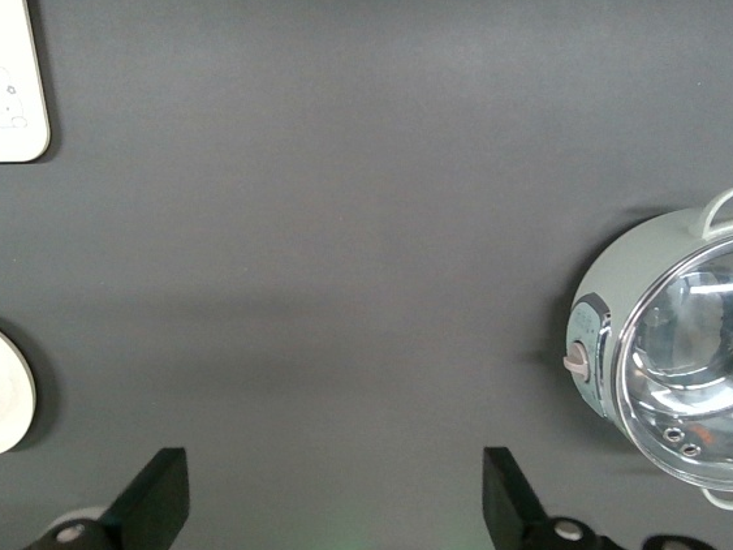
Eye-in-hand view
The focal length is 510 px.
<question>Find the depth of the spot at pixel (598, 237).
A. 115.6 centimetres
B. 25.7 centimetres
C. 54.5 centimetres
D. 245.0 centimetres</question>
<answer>C. 54.5 centimetres</answer>
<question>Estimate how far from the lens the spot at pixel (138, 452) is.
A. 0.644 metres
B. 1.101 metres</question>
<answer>A. 0.644 metres</answer>
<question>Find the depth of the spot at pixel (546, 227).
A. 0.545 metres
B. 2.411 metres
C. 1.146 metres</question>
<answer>A. 0.545 metres</answer>
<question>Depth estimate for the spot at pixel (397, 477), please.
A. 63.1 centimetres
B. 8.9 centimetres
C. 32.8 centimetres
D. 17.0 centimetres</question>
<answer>A. 63.1 centimetres</answer>
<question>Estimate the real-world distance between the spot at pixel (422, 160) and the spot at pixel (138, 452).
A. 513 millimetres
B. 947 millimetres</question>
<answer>A. 513 millimetres</answer>
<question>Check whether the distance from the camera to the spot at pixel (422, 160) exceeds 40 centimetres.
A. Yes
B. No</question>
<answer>A. Yes</answer>
